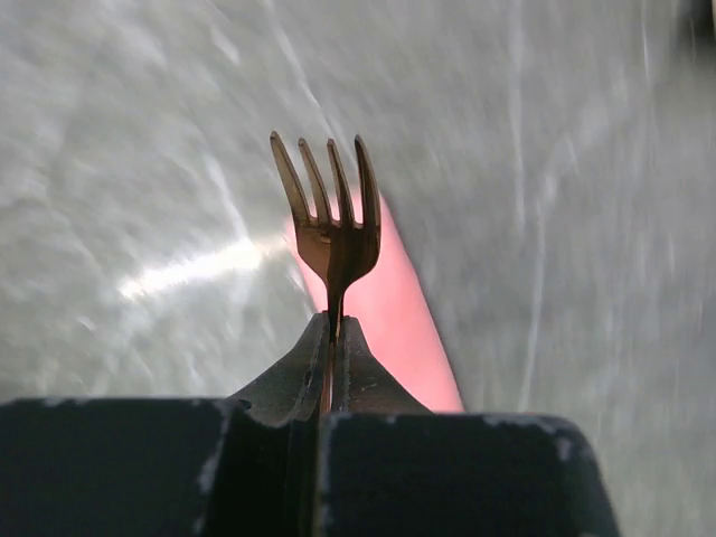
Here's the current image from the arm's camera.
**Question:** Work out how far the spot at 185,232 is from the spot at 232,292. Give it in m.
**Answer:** 0.064 metres

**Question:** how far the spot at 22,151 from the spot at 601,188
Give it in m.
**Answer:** 0.492 metres

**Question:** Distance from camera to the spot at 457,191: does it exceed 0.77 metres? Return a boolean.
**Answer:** False

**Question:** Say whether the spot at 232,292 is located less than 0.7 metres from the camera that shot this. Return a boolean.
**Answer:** True

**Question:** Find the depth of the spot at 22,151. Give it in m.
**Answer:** 0.352 metres

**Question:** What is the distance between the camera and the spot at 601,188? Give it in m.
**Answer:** 0.388 metres

